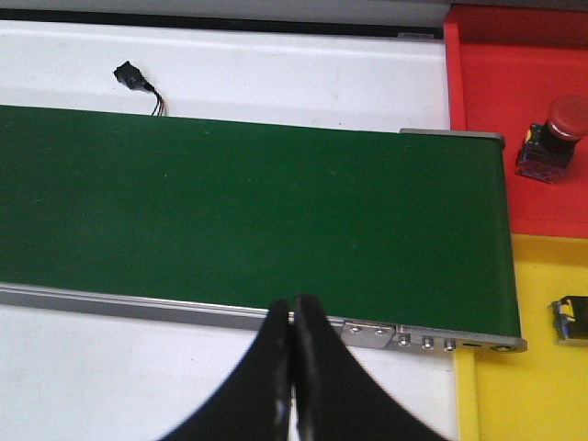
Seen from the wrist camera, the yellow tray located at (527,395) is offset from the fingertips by 16.5 centimetres to the right.
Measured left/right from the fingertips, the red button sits 20.4 centimetres to the right.
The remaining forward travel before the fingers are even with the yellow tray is 16.2 centimetres.
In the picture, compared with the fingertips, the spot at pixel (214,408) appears lower.
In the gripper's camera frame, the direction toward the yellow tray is down.
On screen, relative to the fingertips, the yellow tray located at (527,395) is lower.
